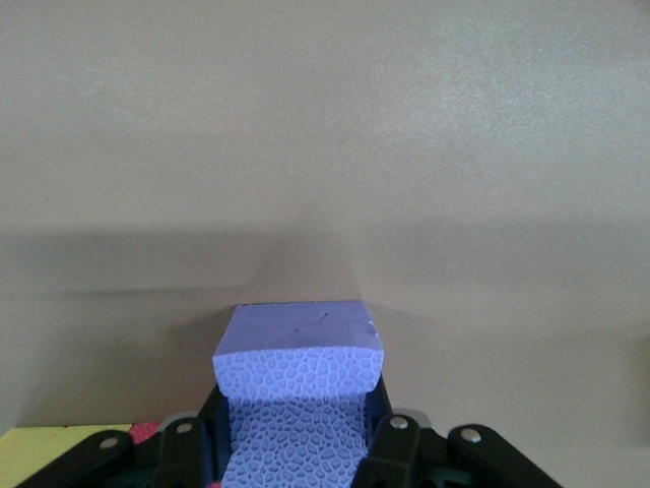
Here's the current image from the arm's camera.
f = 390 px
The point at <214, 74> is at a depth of 0.169 metres.
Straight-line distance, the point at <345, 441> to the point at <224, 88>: 0.148 metres.
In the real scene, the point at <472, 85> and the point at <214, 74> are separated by 0.113 metres, point to point.
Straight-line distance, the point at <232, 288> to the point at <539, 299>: 0.149 metres.
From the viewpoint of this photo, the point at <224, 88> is 0.170 metres away.
